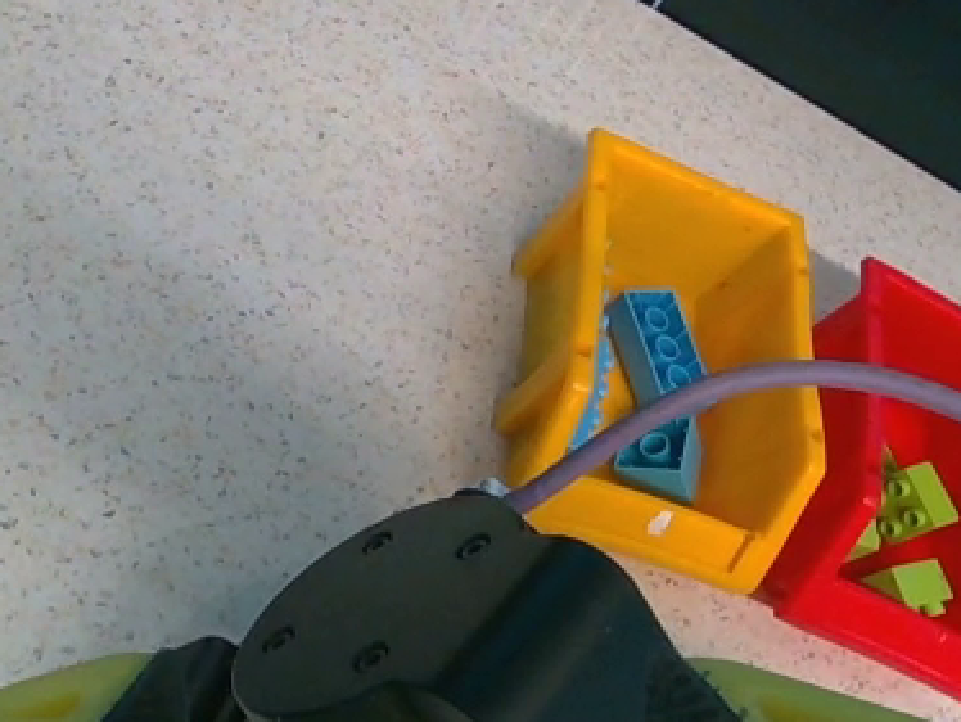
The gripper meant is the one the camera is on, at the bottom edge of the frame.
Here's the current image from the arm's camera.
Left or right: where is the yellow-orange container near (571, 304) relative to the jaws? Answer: right
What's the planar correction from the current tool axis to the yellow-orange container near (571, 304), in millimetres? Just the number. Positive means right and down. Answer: 64, 105
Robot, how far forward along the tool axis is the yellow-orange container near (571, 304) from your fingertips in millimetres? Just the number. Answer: 315
